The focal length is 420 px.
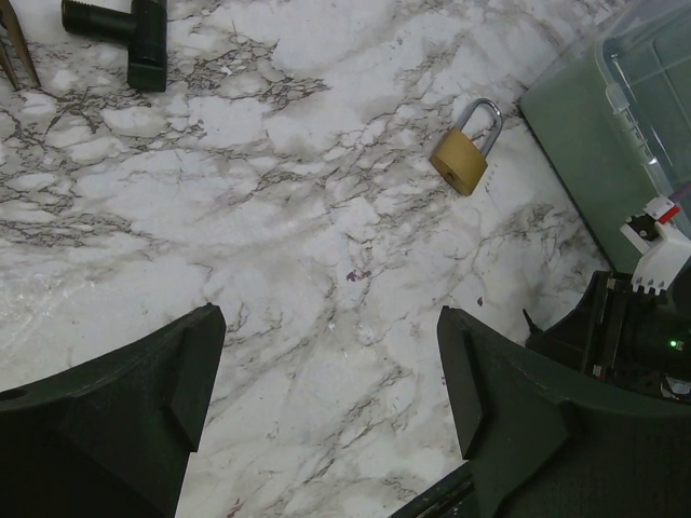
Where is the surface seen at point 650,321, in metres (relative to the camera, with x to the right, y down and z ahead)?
(0.253, 0.048, 0.351)

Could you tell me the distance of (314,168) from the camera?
364 millimetres

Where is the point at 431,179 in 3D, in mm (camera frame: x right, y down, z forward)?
(82, -85, 424)

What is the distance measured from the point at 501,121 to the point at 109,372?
1.547 ft

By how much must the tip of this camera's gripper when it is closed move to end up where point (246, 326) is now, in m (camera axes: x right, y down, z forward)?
(-0.072, 0.029, 0.175)

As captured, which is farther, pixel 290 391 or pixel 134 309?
pixel 290 391

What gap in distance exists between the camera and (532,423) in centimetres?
7.7

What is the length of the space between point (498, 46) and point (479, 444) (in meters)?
0.507

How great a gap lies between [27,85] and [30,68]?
1.1 cm

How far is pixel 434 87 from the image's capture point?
43.8 cm

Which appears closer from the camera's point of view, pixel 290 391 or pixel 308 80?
pixel 290 391

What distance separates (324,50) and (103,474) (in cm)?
38.1

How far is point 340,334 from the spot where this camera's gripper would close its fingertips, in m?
0.216

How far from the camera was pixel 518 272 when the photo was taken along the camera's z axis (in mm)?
470

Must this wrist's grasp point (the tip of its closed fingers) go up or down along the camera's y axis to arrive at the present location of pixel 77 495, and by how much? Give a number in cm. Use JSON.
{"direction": "down", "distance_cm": 2.1}

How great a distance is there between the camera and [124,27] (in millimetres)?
285

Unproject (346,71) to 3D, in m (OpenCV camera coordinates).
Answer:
(-0.003, -0.177, 0.388)

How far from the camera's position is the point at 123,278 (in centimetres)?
28.8

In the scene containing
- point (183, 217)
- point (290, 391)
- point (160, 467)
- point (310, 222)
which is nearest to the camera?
point (160, 467)

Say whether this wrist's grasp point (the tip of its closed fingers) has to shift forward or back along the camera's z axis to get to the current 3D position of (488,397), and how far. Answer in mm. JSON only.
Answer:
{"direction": "back", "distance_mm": 48}

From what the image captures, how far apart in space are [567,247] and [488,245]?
0.439ft

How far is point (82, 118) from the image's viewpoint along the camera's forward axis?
0.285m

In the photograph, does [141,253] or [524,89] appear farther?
[524,89]

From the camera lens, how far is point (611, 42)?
38.6 cm

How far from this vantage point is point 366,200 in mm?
385

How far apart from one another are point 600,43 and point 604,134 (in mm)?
86

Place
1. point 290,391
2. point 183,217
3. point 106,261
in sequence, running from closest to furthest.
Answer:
point 106,261 → point 183,217 → point 290,391
